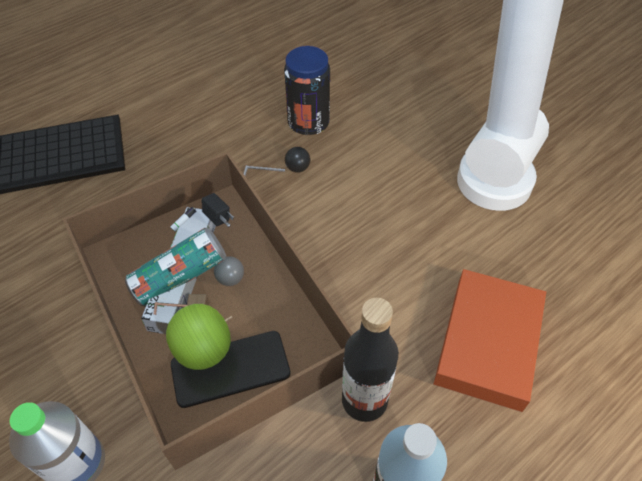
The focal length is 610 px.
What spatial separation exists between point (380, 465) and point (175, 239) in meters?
0.45

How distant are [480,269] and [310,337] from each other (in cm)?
27.4

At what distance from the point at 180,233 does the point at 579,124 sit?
71.8cm

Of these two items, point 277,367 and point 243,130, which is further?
point 243,130

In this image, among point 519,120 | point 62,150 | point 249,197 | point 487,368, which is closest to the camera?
point 487,368

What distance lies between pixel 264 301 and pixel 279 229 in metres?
0.10

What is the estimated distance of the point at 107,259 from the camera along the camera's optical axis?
91.4cm

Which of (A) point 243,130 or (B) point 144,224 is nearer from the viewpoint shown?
(B) point 144,224

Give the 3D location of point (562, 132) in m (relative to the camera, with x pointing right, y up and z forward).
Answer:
(0.425, 0.190, 1.072)

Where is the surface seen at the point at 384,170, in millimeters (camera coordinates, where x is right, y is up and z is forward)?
(107, 118, 1021)

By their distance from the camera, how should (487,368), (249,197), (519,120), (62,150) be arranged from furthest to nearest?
(62,150) > (249,197) > (519,120) > (487,368)

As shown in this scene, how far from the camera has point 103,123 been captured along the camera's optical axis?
1071 millimetres

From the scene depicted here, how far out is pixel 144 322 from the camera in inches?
32.36

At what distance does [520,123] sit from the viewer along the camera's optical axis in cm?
85.3

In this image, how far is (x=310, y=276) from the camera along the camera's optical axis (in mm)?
809

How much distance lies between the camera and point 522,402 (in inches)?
29.65

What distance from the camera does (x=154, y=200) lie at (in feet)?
3.06

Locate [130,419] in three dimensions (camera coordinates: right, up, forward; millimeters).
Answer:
(-241, -227, 773)

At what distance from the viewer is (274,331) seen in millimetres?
833

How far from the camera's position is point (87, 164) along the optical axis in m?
1.01

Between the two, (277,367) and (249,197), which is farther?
(249,197)

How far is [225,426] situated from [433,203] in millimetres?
481

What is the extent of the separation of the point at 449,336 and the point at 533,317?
0.12m
